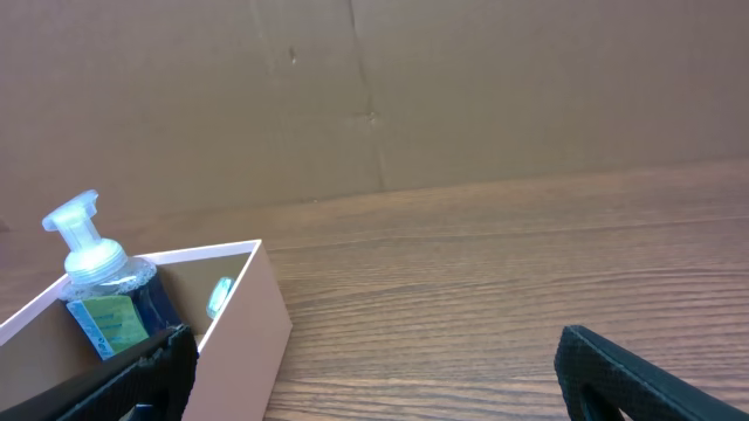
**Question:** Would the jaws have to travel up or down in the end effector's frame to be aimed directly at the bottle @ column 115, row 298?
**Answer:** Go down.

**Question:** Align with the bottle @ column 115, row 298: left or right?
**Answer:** Left, I think.

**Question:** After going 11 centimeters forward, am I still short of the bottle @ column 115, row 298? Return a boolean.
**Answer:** True

